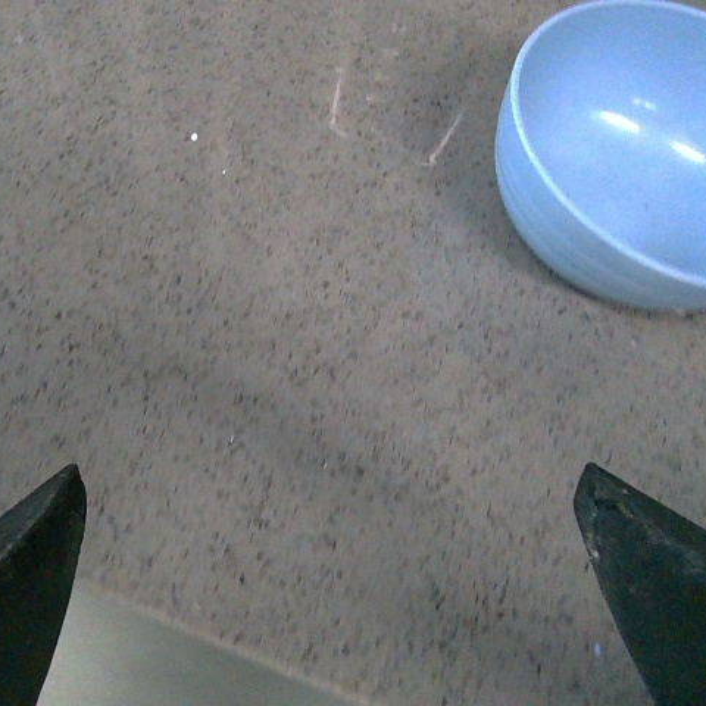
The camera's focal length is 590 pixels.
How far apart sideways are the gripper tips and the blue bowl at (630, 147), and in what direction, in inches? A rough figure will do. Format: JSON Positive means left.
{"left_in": -6}

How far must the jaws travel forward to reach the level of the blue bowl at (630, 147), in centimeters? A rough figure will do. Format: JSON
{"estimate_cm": 21}

